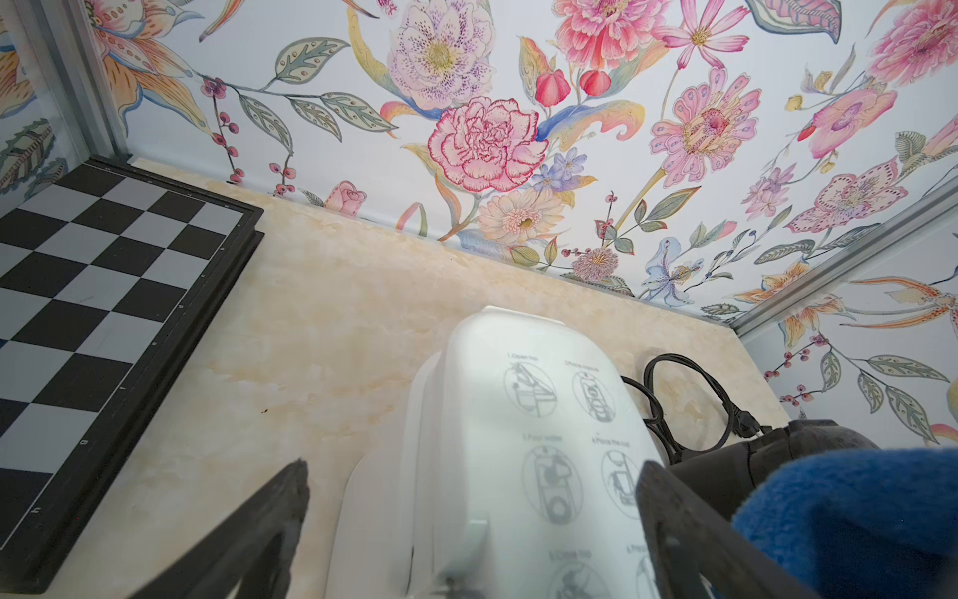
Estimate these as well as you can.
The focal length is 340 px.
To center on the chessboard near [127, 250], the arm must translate left.
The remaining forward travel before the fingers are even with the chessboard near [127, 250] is 21.6 cm.
